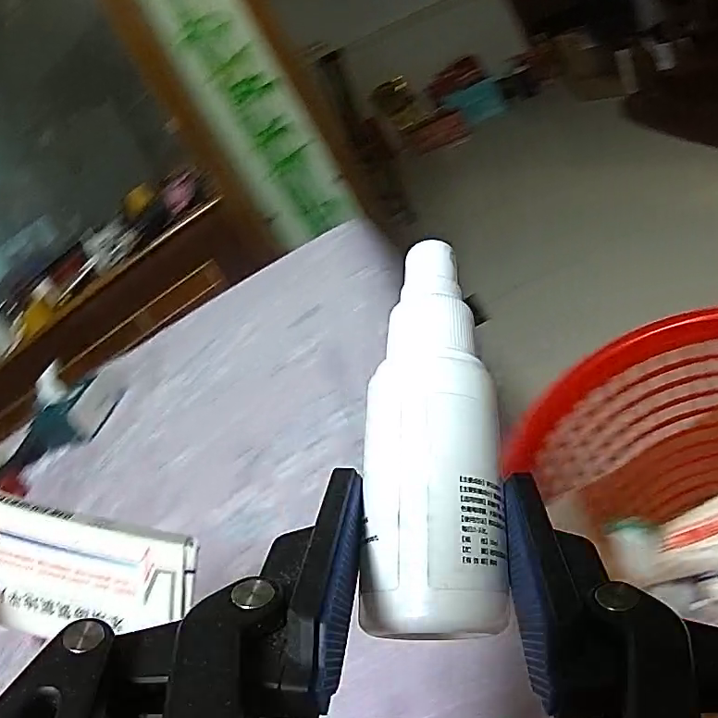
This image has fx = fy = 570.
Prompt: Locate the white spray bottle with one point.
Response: [433, 440]

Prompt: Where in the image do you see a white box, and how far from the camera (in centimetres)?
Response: [68, 556], 17.1 cm

